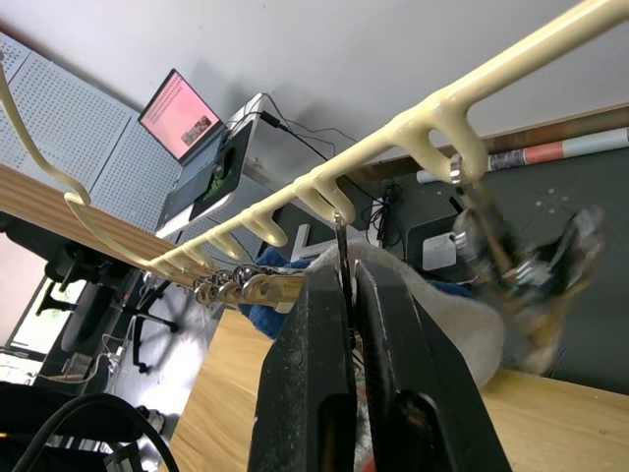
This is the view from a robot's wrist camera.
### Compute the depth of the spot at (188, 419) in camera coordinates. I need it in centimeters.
It's 58.6 cm away.

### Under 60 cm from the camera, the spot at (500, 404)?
yes

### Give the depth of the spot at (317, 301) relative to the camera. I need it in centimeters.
It's about 7.7 cm away.

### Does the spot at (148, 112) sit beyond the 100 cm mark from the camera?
yes

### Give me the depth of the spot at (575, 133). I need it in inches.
41.4 in.

